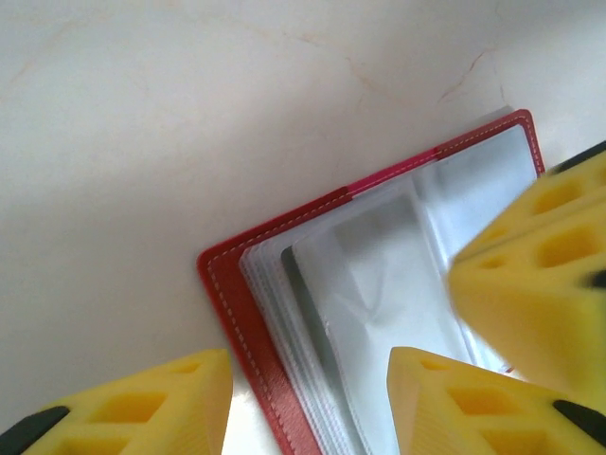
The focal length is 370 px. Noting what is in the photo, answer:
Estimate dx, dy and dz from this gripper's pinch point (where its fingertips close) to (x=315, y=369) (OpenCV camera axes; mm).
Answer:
(3, 14, 35)

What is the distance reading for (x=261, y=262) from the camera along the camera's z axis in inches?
4.75

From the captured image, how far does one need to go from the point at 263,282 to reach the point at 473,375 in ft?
0.223

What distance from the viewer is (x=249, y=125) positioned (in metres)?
0.119

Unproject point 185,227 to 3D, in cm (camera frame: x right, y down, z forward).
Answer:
(-3.5, 0.0, 11.1)

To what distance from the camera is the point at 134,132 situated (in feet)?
0.347

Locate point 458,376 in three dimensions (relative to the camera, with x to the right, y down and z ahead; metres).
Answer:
(0.030, 0.029, 0.072)

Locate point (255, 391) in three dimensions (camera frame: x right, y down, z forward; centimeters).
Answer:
(-1.6, 5.3, 11.9)

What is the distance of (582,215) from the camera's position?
0.072 m

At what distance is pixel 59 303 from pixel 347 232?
0.090 metres

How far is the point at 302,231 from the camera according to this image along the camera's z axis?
127 millimetres

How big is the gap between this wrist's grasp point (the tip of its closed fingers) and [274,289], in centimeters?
3.4

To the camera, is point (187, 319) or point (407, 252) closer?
point (187, 319)

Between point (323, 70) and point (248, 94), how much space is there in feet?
0.098

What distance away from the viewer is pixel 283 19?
12.4 centimetres

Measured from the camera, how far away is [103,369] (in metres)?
0.102

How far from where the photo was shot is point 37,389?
9.6cm

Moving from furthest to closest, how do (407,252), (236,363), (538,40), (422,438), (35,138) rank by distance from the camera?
(538,40), (407,252), (236,363), (35,138), (422,438)

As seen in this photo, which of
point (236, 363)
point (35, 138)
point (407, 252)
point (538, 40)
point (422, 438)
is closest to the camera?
point (422, 438)

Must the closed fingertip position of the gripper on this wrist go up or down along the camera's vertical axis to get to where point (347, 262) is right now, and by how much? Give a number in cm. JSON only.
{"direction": "up", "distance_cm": 2.2}

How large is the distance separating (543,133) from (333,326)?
0.142 metres

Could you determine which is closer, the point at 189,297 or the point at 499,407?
the point at 499,407

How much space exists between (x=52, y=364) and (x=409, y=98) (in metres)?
0.147

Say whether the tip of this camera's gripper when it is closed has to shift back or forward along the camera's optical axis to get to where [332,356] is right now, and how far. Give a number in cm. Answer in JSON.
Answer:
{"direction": "forward", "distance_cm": 3.8}

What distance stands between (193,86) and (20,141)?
48 millimetres

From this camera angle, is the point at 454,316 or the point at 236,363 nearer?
the point at 236,363

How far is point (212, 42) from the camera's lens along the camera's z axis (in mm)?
115
